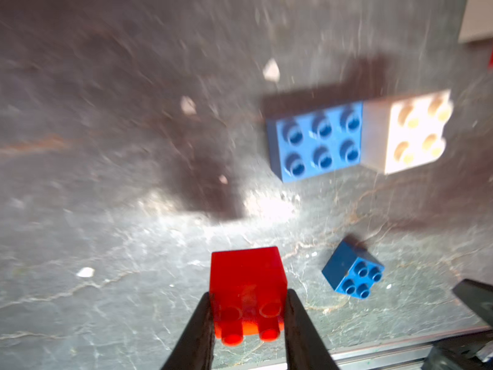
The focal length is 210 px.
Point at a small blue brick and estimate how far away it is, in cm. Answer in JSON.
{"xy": [315, 141], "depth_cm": 11.1}
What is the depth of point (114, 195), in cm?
11.7
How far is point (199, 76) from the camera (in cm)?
10.6
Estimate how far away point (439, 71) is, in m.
0.135
